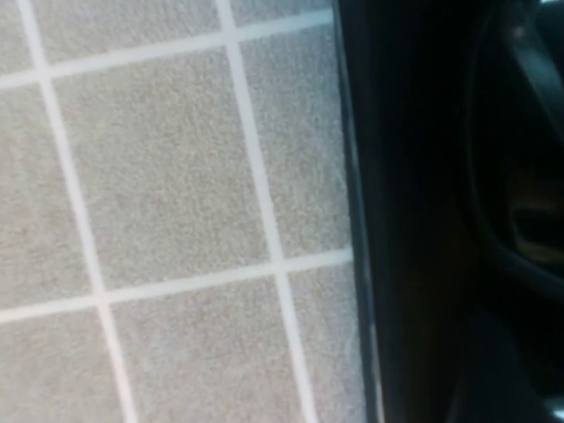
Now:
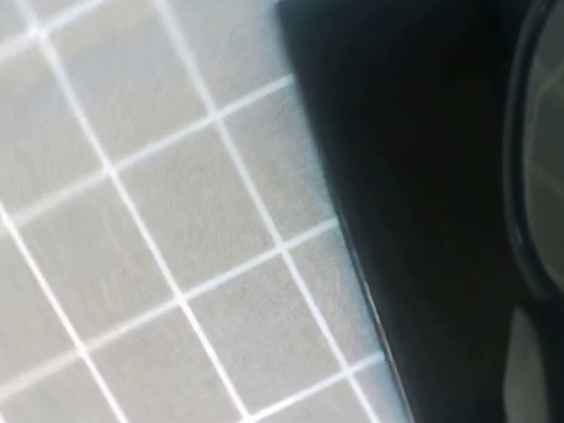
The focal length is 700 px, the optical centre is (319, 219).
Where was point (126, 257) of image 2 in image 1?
[34, 213]
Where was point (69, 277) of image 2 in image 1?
out of view
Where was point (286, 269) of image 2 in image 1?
[276, 300]
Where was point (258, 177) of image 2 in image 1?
[274, 148]
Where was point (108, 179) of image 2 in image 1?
[35, 86]
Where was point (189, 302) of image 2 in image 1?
[114, 306]
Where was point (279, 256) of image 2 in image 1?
[272, 278]
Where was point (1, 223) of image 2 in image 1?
out of view
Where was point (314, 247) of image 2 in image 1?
[329, 279]
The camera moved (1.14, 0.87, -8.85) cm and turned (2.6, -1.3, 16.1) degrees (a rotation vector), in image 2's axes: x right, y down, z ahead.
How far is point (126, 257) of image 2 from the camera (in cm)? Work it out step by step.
In image 1: (34, 213)
Lens distortion: small
With the camera's turn undone = (34, 213) rotated by (-2.6, 1.3, -16.1) degrees = (65, 321)
Parallax in y = 321 − 257 = 64 px
Pixels from centre = 321 − 219 = 102 px
Depth = (focal length × move down − pixels from centre × move ahead) ÷ parallax = (700 × 0.87 − 102 × (-8.85)) ÷ 64 = (609 − (-902.7)) ÷ 64 = 1511.7 ÷ 64 = 23.6 cm
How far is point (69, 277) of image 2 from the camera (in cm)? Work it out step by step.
In image 1: out of view, so can't triangulate
Depth ≈ 24.2 cm
